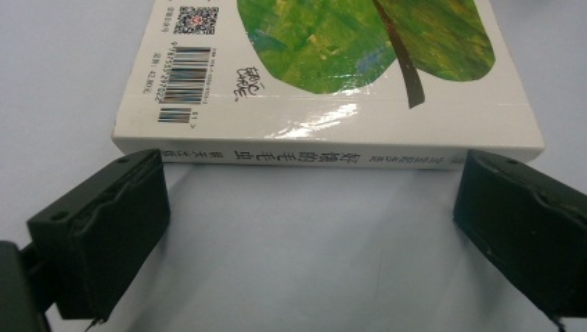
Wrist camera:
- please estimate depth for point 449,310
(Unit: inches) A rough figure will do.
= 3
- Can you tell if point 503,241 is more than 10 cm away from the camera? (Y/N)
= N
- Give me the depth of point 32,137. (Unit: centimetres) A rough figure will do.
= 11
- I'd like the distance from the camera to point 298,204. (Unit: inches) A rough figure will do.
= 4
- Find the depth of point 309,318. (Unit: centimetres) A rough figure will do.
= 9
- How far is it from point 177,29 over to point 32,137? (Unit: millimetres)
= 64
